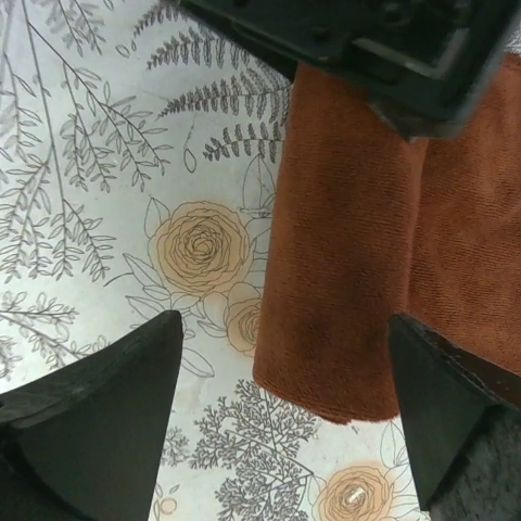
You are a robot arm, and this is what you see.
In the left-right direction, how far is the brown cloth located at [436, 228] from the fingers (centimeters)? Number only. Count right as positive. 6.5
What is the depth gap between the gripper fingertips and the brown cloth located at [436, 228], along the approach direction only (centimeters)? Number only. 6.0
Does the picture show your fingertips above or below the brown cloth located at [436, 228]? below
